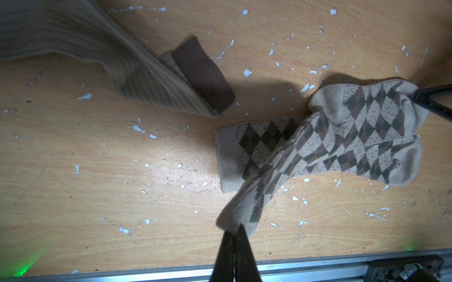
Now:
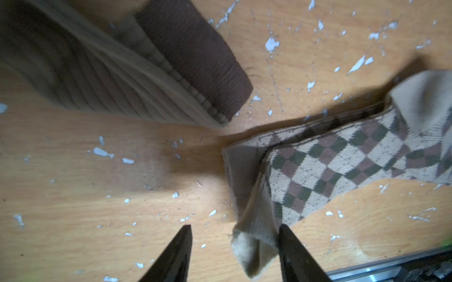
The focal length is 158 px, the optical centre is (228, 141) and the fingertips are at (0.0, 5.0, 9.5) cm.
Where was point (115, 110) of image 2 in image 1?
[153, 101]
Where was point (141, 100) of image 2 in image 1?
[169, 97]
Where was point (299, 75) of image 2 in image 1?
[265, 92]
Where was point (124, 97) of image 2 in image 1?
[160, 95]
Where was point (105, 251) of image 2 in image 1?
[125, 204]
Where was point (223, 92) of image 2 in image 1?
[216, 97]
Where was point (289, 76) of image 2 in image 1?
[259, 92]
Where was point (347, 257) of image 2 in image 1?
[316, 246]
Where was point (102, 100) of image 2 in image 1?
[147, 95]
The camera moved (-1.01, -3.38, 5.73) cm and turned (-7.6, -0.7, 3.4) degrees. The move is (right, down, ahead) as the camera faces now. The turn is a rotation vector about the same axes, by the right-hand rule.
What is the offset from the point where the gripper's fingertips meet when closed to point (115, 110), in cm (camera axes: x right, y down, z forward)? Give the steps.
In image 1: (153, 101)
Lens distortion: small
With the camera's turn undone = (153, 101) rotated by (7.6, 0.7, -3.4) degrees = (149, 83)
Parallax in x = 149 - 115 = 34 px
Pixels from centre = 149 - 228 = -79 px
Depth = (focal length * move right - pixels from centre * move ahead) / parallax = (158 * (-1.01) - (-79) * 5.73) / 34 = (-159.58 - (-452.67)) / 34 = 293.09 / 34 = 8.6 cm
Right of the camera = (x - centre x) * depth / focal length = (115 - 228) * 8.6 / 158 = -6.2 cm
Down from the camera = (y - centre y) * depth / focal length = (110 - 141) * 8.6 / 158 = -1.7 cm
Offset = (right, down, depth) - fingertips = (-6.2, -1.7, 8.6) - (0.0, 5.0, 9.5) = (-6.2, -6.7, -0.9) cm
If I closed now, would that point be between the fingertips? no
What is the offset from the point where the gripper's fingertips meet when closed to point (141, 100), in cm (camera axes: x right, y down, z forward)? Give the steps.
In image 1: (169, 97)
Lens distortion: small
With the camera's turn undone = (169, 97) rotated by (7.6, 0.7, -3.4) degrees = (165, 77)
Parallax in x = 165 - 141 = 24 px
Pixels from centre = 165 - 228 = -63 px
Depth = (focal length * move right - pixels from centre * move ahead) / parallax = (158 * (-1.01) - (-63) * 5.73) / 24 = (-159.58 - (-360.99)) / 24 = 201.41 / 24 = 8.4 cm
Right of the camera = (x - centre x) * depth / focal length = (141 - 228) * 8.4 / 158 = -4.6 cm
Down from the camera = (y - centre y) * depth / focal length = (100 - 141) * 8.4 / 158 = -2.2 cm
Offset = (right, down, depth) - fingertips = (-4.6, -2.2, 8.4) - (0.0, 5.0, 9.5) = (-4.6, -7.2, -1.1) cm
If I closed now, would that point be between the fingertips? no
